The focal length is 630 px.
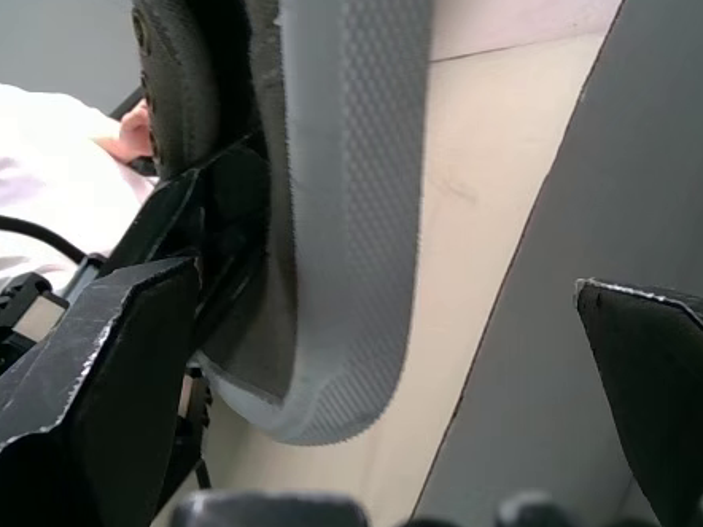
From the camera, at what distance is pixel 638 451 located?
8.6 centimetres

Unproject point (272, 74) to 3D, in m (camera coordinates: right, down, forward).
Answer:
(-0.011, -0.027, 0.088)

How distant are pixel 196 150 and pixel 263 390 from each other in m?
0.048

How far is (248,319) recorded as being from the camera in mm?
118

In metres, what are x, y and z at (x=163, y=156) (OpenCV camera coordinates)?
(-0.040, -0.022, 0.131)

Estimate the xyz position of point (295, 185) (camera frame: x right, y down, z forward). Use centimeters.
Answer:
(-0.8, -1.0, 8.4)

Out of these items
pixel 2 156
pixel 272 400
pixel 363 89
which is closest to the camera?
pixel 363 89

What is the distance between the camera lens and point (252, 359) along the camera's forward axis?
0.374 ft

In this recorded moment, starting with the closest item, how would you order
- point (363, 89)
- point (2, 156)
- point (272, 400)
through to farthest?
point (363, 89)
point (272, 400)
point (2, 156)

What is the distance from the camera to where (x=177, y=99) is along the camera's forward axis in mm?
118

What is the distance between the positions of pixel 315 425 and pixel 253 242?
0.037m

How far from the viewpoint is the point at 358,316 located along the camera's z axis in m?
0.087

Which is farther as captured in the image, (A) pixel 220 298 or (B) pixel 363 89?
(A) pixel 220 298

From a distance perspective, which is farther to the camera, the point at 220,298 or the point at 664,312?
the point at 220,298

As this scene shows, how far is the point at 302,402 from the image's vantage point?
0.098 metres

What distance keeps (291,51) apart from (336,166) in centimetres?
1.4

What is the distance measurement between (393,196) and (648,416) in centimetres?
4.5

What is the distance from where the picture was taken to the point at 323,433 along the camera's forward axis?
0.103 m

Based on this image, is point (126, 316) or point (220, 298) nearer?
point (126, 316)

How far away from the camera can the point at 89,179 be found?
89.3cm

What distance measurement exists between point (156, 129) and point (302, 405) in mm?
68

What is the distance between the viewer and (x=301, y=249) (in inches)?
3.43

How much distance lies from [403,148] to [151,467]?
0.162ft
